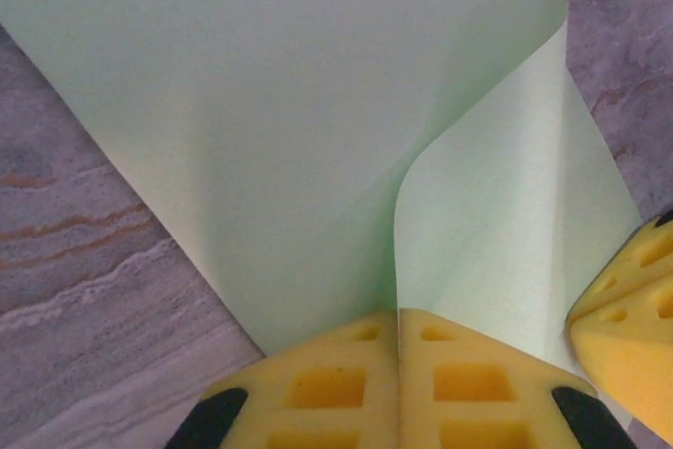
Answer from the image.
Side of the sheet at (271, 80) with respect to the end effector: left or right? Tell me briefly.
Going by the photo, left.
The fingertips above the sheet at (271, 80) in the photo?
No.
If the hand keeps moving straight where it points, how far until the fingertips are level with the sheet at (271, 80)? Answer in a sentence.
It's 1.5 cm.
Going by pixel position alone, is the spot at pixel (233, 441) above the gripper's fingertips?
No.
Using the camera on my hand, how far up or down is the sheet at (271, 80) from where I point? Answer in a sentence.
Move 4.6 cm up.
